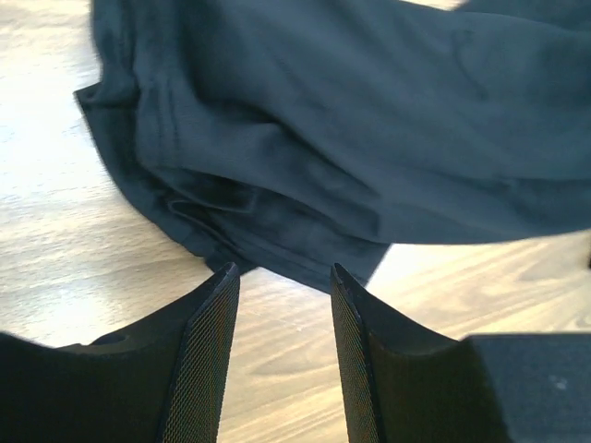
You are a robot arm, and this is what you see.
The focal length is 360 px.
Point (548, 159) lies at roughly 219 mm from the camera.
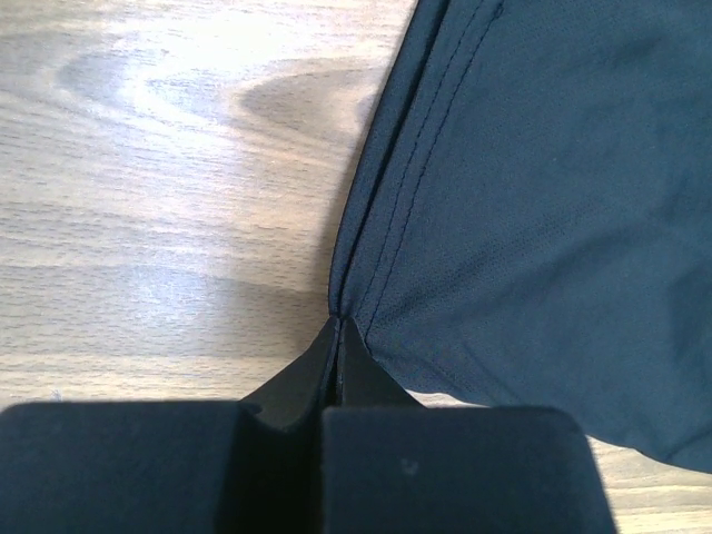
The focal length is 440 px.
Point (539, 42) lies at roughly 141 mm from the camera.
